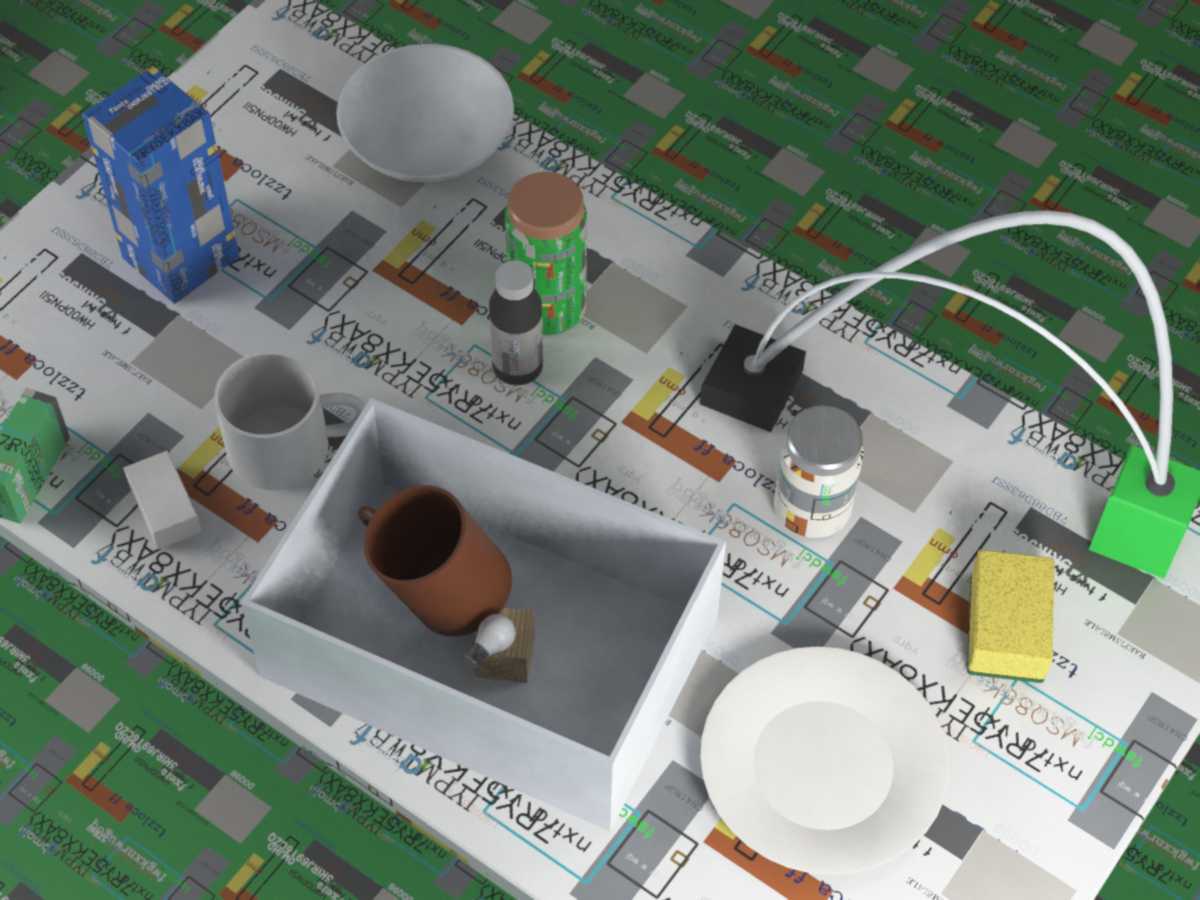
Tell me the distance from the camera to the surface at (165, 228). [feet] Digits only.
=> 6
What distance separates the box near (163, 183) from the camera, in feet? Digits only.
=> 6
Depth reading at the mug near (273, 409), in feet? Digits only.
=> 6
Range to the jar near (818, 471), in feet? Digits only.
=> 6
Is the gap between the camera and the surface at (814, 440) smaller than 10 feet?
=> Yes
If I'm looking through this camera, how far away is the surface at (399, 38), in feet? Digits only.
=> 11
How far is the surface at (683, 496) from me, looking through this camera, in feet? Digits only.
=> 6
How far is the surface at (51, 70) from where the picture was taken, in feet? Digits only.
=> 11
